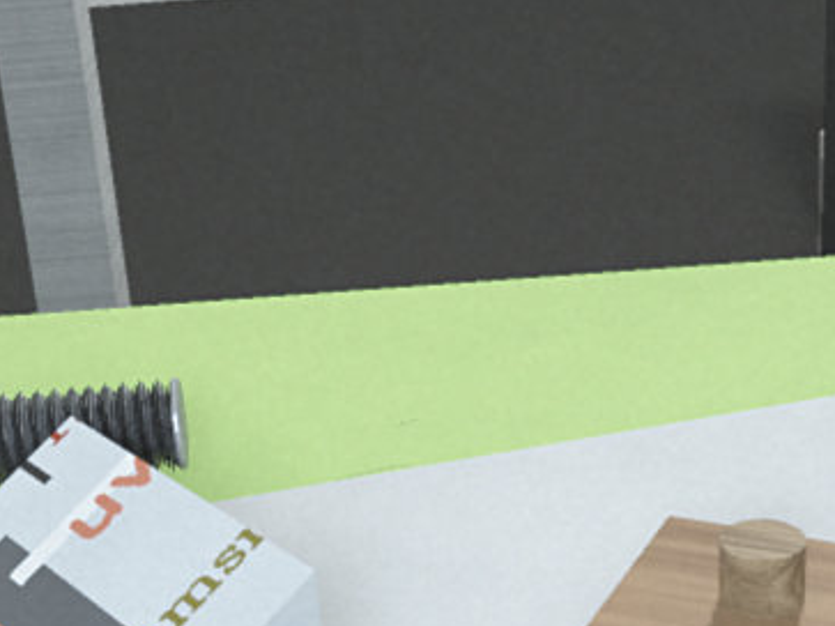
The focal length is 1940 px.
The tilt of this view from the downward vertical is 68 deg.
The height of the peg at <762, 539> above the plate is 11 millimeters.
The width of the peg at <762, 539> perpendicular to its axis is 14 millimeters.
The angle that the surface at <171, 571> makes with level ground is 29 deg.
